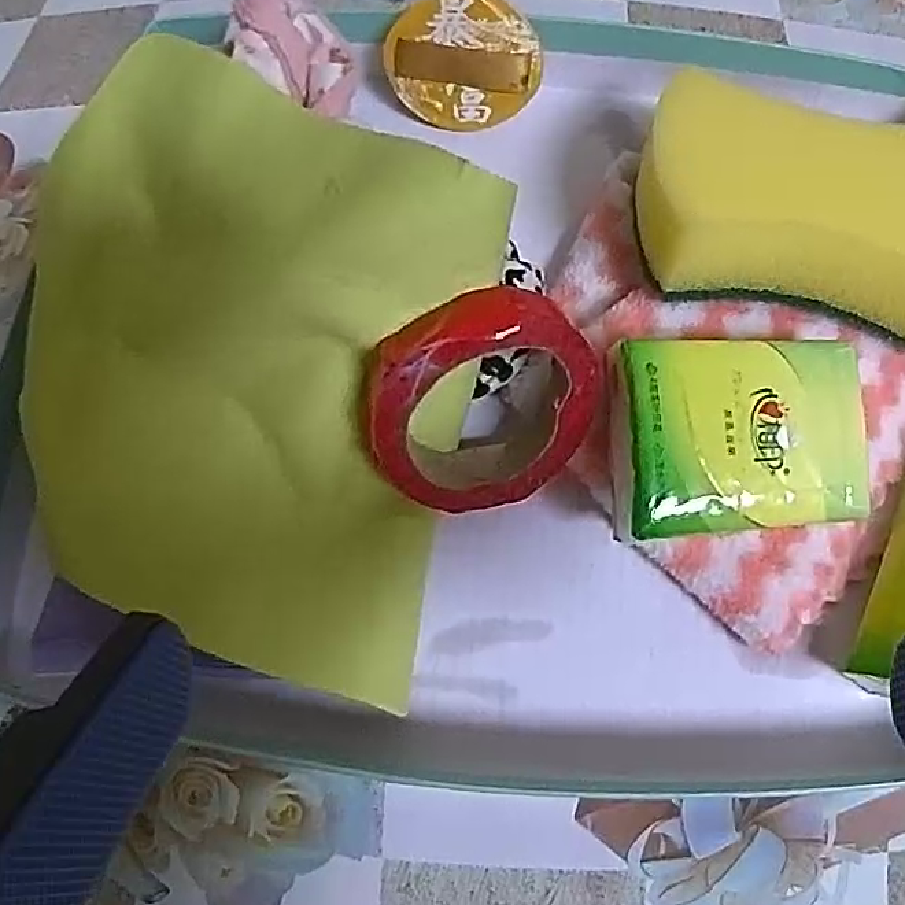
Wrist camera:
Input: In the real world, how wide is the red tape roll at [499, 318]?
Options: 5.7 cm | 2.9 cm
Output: 5.7 cm
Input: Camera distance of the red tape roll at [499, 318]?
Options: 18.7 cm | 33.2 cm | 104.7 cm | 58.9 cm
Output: 18.7 cm
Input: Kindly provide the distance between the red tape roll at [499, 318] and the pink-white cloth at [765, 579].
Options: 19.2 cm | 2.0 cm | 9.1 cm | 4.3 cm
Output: 9.1 cm
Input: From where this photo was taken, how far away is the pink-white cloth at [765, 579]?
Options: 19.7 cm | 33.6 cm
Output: 19.7 cm
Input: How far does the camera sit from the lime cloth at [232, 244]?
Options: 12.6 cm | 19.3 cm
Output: 19.3 cm
